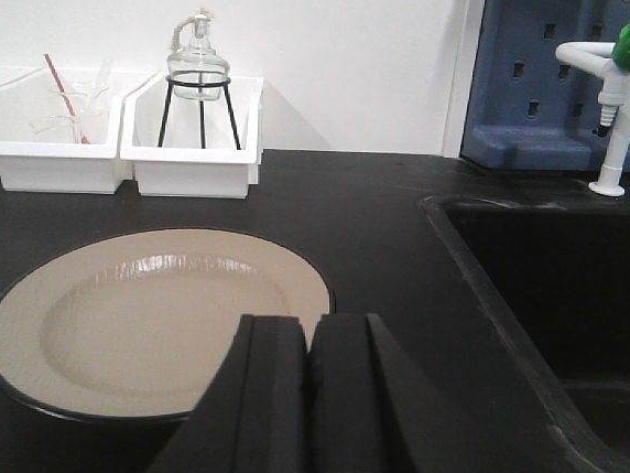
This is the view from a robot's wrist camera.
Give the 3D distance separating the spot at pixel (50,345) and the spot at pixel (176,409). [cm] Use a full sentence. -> The vector from the spot at pixel (50,345) to the spot at pixel (176,409) has a length of 11.0 centimeters.
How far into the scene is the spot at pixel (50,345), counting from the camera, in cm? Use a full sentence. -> The estimated depth of the spot at pixel (50,345) from the camera is 35.0 centimeters.
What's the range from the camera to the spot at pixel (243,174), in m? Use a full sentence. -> Along the camera's viewing axis, the spot at pixel (243,174) is 0.653 meters out.
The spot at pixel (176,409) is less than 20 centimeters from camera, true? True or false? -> false
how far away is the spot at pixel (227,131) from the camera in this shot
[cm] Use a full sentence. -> The spot at pixel (227,131) is at a depth of 77.9 centimeters.
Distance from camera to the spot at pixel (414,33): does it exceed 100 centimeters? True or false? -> false
